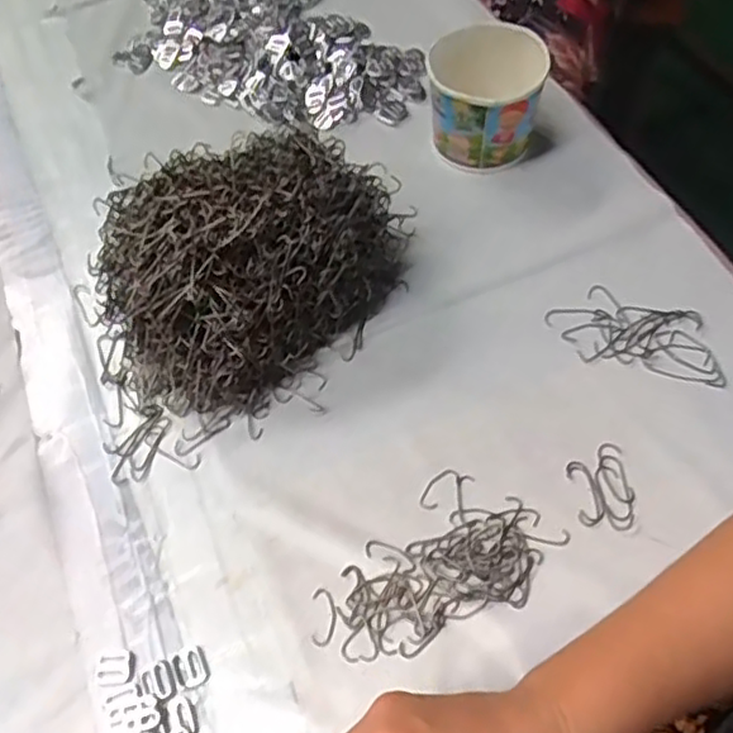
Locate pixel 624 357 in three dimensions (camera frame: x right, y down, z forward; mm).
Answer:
(178, -5, 496)

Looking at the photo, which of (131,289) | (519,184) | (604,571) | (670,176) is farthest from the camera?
(670,176)

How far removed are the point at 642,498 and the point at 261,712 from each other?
261mm

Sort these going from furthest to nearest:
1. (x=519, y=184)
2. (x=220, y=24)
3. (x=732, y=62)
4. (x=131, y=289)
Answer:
(x=732, y=62) > (x=220, y=24) > (x=519, y=184) > (x=131, y=289)

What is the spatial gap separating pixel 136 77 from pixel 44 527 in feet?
1.441

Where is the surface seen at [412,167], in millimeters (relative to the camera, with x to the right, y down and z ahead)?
(37, -161, 604)

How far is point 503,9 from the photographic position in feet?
2.944

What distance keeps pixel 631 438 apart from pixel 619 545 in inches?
2.92

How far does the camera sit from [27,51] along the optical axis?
0.717 m

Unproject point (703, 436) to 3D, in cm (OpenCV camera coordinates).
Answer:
(21.8, 4.6, 46.2)

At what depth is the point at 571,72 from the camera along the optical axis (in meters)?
0.868

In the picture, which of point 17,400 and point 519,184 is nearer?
point 17,400

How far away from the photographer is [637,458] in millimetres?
455

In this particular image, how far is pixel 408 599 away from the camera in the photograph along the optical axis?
1.347 ft

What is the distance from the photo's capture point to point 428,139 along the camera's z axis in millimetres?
621

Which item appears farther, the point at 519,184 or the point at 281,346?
the point at 519,184

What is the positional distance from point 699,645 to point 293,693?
21.3cm

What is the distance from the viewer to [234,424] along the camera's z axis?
0.479 meters

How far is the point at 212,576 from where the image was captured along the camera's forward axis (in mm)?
428

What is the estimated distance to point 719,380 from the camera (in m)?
0.482

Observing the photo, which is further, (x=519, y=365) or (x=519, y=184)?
(x=519, y=184)

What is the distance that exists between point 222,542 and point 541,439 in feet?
0.706

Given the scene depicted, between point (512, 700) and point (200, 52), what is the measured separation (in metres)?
0.613
